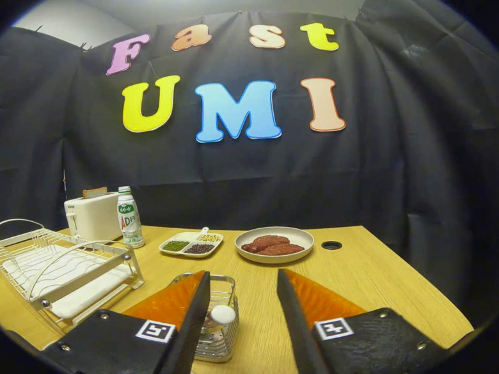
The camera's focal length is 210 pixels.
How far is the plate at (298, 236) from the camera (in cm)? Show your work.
Physical size ≈ 20.0 cm
Opposite edges: (235, 245), (312, 245)
Size in pixels = 312 − 235 = 77 px
Depth = focal length × physical size / size in pixels = 210 × 20.0 / 77 = 54.5 cm
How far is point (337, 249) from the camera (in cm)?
48.0
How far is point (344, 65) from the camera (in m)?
0.743
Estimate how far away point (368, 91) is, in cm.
73.0
